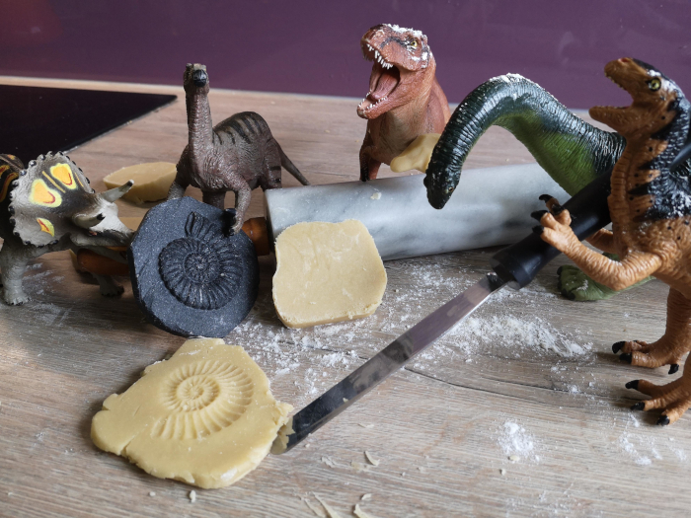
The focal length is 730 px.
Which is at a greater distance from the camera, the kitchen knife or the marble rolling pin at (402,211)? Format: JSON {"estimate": "marble rolling pin"}
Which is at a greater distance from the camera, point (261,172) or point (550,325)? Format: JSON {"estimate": "point (261,172)"}
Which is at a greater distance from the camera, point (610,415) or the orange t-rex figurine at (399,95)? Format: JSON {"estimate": "orange t-rex figurine at (399,95)"}
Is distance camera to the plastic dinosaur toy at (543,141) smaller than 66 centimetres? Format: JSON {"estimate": true}
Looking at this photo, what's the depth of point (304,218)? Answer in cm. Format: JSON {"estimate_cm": 47.9}
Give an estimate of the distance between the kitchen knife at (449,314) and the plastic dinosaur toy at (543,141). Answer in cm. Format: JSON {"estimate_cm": 16.2}
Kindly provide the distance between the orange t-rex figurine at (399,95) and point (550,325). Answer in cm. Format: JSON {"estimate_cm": 17.6}
